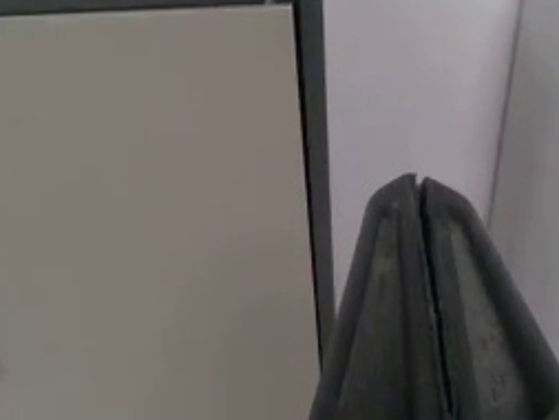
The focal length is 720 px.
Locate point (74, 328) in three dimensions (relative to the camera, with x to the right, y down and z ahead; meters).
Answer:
(-0.110, 0.065, 0.405)

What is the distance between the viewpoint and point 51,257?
37.5 centimetres

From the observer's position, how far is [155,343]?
412mm

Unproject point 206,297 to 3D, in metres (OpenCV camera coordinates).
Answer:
(-0.037, 0.047, 0.390)

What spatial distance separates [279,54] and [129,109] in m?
0.07

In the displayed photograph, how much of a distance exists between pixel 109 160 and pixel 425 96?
0.35 metres

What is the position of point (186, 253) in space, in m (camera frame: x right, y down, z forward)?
(-0.046, 0.022, 0.374)

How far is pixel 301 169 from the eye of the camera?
1.151 ft

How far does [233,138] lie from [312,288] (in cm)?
10.0

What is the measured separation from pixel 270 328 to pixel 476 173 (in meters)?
0.34

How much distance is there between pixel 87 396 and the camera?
1.459ft

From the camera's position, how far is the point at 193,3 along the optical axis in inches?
13.13

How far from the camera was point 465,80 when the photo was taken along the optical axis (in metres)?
0.61

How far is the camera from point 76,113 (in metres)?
0.34

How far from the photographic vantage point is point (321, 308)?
16.13 inches

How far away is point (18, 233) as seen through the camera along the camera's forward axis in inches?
14.54
